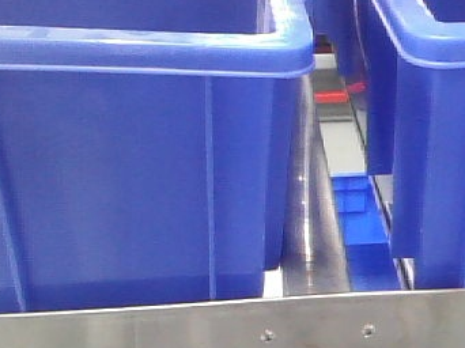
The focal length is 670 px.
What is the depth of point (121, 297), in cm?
37.3
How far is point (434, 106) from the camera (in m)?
0.32
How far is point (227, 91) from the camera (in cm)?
31.4
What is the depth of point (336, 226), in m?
0.43
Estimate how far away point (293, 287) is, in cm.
38.1
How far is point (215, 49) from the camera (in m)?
0.29
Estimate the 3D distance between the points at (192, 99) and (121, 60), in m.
0.04
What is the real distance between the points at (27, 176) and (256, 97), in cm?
11.9
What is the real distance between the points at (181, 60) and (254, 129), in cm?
5.4
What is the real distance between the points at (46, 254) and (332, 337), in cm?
16.3
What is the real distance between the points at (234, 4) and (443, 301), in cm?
36.8
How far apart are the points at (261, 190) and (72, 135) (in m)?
0.10
